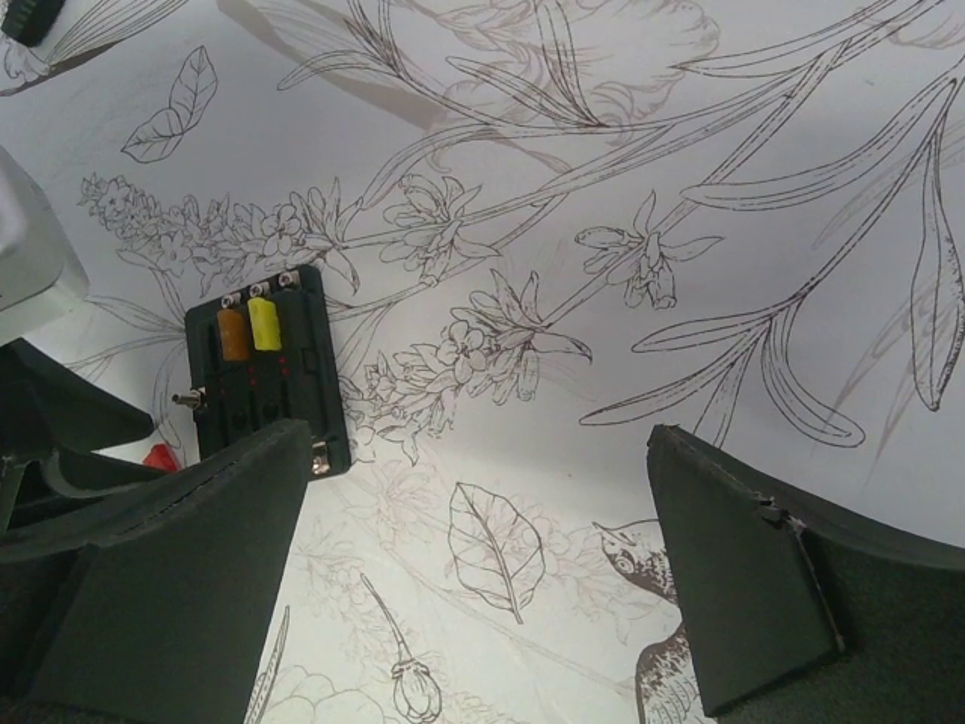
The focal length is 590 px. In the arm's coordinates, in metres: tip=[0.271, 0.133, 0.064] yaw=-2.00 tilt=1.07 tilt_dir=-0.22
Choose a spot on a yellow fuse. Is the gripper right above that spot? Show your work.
Yellow fuse: at (266, 328)
Going straight down, the gripper lands at: (531, 442)
Offset right in the image ≈ -0.091 m
Offset up in the image ≈ 0.042 m
Image right, in the arm's axes = (cos(yaw), sin(yaw)) = (cos(-2.00), sin(-2.00)) = (-0.416, -0.909)
Image up, in the arm's axes = (-sin(yaw), cos(yaw)) = (0.909, -0.416)
Move = offset right × image right + offset up × image up = -0.091 × (-0.416, -0.909) + 0.042 × (0.909, -0.416) = (0.076, 0.065) m
New position = tip + move = (0.271, 0.133) + (0.076, 0.065) = (0.347, 0.198) m
Distance to move = √(0.076² + 0.065²) = 0.100 m
Lined up (within 0.02 m)? 0.100 ≥ 0.02, so no
